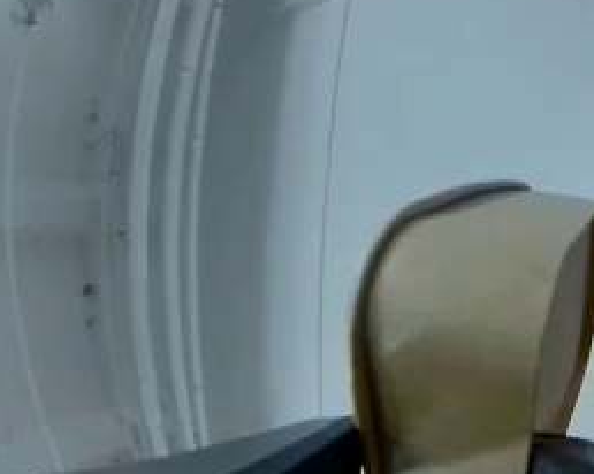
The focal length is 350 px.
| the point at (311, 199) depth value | 1.73m |
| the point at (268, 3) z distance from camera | 2.18m |
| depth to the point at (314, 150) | 1.72m |
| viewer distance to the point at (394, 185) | 1.32m |
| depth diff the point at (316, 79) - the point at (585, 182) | 0.98m |
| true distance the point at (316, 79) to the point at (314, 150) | 0.37m |
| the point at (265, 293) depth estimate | 2.10m |
